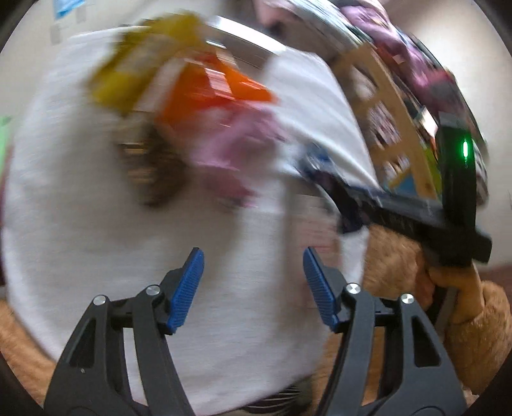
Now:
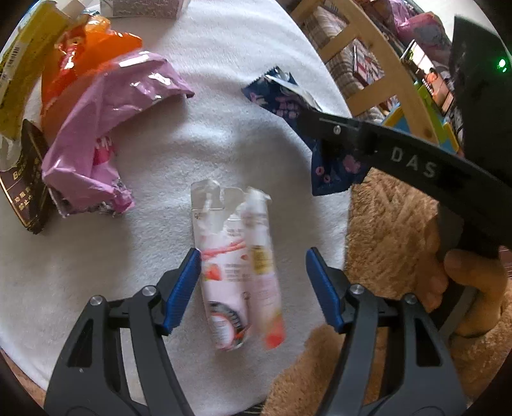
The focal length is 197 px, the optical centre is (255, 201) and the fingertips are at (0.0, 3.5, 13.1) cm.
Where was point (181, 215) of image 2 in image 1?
[275, 219]
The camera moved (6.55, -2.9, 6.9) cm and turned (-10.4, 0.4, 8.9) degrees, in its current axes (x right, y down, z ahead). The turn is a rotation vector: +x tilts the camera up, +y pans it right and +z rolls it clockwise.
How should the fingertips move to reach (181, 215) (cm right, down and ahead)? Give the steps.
Same point in image 1: (275, 219)
Lens distortion: small
With the camera's turn undone = (275, 219) rotated by (10.4, -0.4, -8.9) degrees = (273, 180)
Disparity in x = 273 - 181 = 92 px
Pixels from centre = 273 - 255 = 18 px
Depth = (focal length × move right - pixels from centre × move ahead) / disparity = (197 × 6.55 - 18 × 6.9) / 92 = (1290.35 - 124.2) / 92 = 1166.15 / 92 = 12.7 cm
Right of the camera ≈ -5.0 cm
Down from the camera ≈ 1.0 cm
From the fingertips = (right, down, depth) - fingertips = (-5.0, 1.0, 12.7) - (0.0, 3.5, 13.1) = (-5.0, -2.5, -0.4) cm
Is that point where the fingertips would close? no
